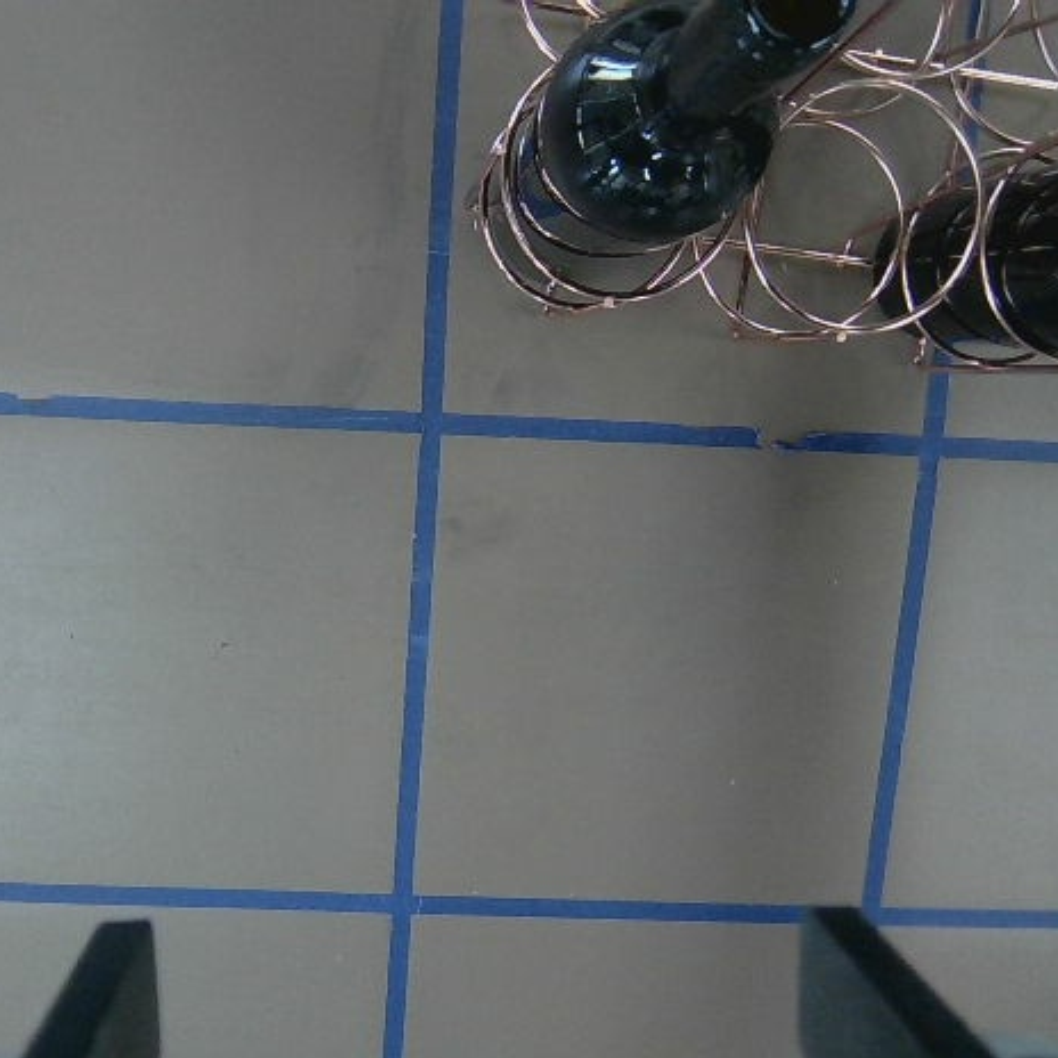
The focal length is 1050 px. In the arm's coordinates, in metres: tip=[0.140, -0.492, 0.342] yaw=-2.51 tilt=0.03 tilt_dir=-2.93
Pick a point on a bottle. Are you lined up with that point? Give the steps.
Bottle: pixel (648, 142)
Spot straight below the gripper: (404, 596)
Error right in the picture ≈ 0.067 m
Error up in the picture ≈ 0.157 m
Picture right, in the arm's axes = (cos(yaw), sin(yaw)) = (cos(-2.51), sin(-2.51)) = (-0.807, -0.590)
Picture up, in the arm's axes = (-sin(yaw), cos(yaw)) = (0.590, -0.807)
Move = error right × picture right + error up × picture up = 0.067 × (-0.807, -0.590) + 0.157 × (0.590, -0.807) = (0.039, -0.166) m
Goal = tip + move = (0.140, -0.492) + (0.039, -0.166) = (0.179, -0.658) m
Length of the move = √(0.039² + (-0.166)²) = 0.171 m
Lined up (within 0.02 m)? 0.171 ≥ 0.02, so no
